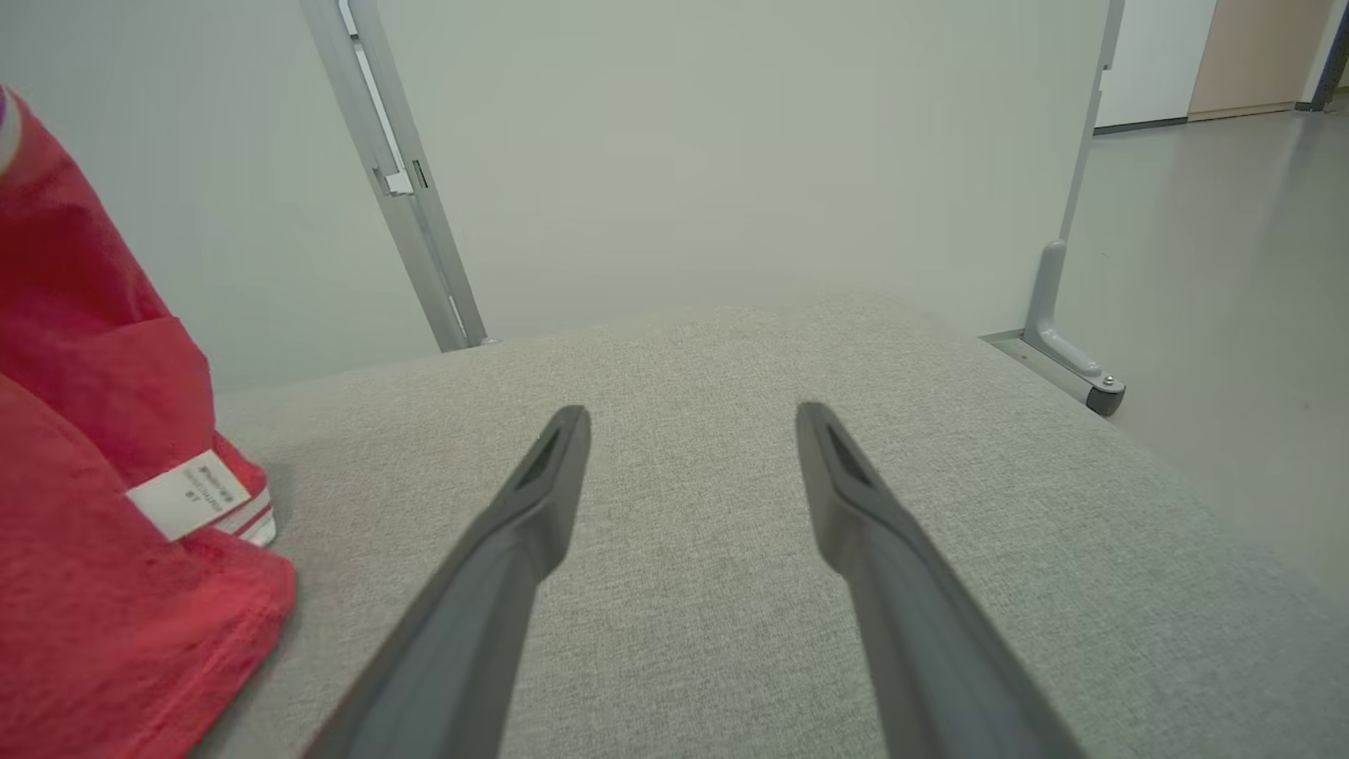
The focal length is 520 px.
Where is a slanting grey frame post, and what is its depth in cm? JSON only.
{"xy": [414, 212], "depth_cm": 69.9}
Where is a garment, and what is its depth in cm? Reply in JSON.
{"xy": [142, 615], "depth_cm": 18.4}
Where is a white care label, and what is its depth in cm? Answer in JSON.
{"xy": [198, 493], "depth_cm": 21.9}
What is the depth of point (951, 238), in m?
0.85
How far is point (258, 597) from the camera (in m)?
0.21
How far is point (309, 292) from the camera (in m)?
0.72
